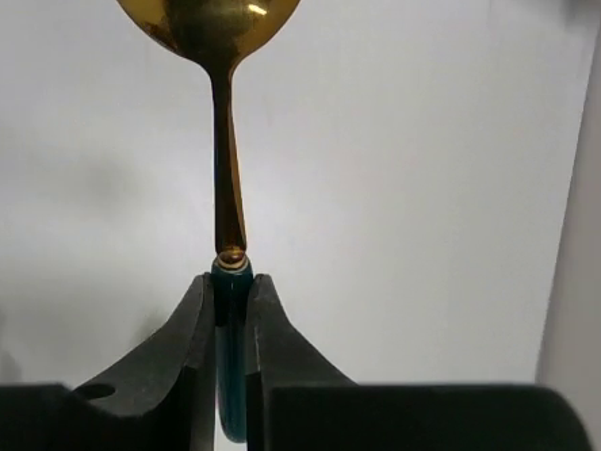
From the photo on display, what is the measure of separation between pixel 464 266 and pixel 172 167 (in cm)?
23.1

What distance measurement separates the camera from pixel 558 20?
1.533 feet

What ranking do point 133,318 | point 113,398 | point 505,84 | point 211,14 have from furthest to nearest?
point 505,84, point 133,318, point 211,14, point 113,398

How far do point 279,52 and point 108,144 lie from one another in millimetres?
132

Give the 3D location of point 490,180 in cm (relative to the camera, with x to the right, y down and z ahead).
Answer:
(14.8, -3.5, 43.0)

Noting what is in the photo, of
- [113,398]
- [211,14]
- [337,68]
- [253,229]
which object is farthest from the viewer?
[337,68]

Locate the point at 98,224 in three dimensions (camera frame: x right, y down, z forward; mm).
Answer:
(-122, -1, 314)

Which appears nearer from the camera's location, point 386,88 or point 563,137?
point 386,88

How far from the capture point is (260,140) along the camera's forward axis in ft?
1.169

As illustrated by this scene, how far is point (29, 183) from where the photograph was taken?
300mm

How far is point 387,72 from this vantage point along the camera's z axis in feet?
1.307

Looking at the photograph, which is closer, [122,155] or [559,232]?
[122,155]

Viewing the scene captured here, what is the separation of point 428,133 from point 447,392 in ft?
1.288

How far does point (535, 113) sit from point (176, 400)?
0.450 meters

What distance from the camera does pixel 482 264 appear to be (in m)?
0.423

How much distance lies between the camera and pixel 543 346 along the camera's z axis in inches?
17.65

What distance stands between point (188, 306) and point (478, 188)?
352 millimetres

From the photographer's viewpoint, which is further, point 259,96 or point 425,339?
point 425,339

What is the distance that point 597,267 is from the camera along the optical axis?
0.429m

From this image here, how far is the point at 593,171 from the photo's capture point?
453 millimetres

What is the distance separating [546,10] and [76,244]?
16.59 inches

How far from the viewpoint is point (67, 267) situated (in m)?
0.306

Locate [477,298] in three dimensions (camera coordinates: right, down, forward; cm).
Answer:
(13.4, 5.6, 42.0)
